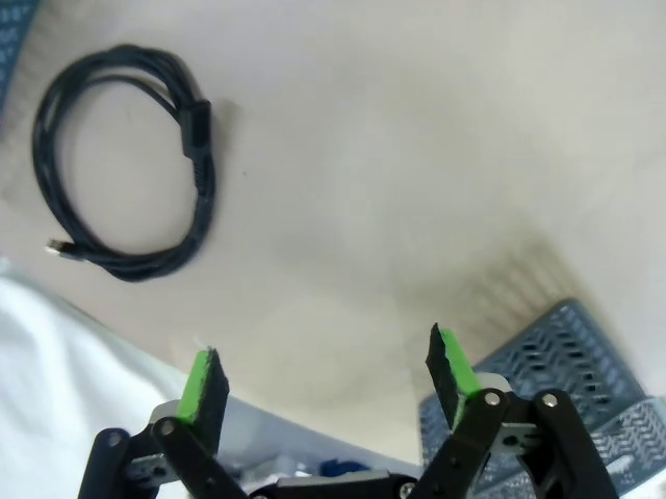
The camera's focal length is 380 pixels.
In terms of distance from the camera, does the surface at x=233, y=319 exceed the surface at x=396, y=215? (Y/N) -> Y
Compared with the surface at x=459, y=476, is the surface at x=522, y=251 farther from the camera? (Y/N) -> Y
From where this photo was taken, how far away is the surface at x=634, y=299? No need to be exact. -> Depth: 11in.
